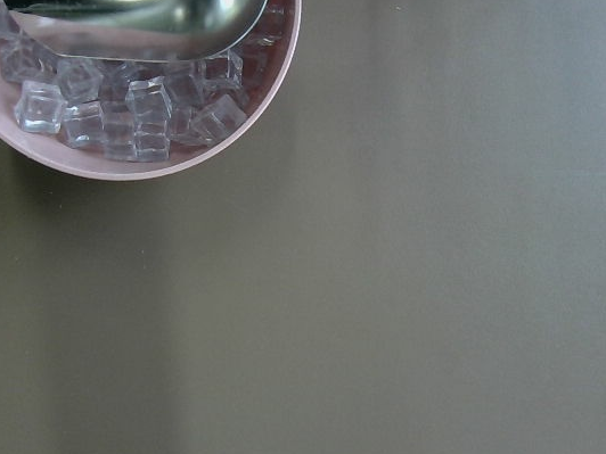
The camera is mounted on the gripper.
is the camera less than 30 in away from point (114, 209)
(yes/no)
Yes

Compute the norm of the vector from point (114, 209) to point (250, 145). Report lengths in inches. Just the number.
4.3

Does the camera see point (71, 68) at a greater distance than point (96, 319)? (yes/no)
No

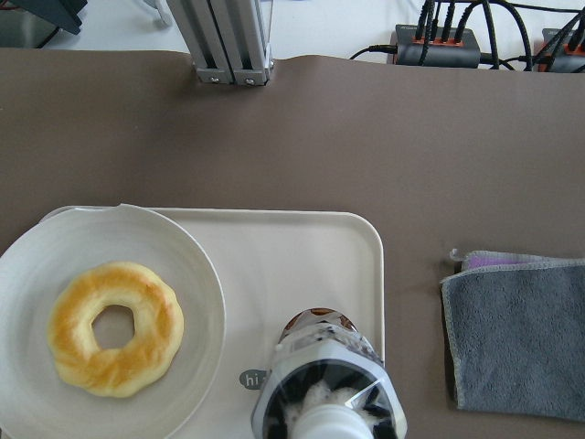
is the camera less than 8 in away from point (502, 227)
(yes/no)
No

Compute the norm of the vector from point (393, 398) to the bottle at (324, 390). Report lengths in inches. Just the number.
1.2

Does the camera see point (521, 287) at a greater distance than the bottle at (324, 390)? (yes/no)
Yes

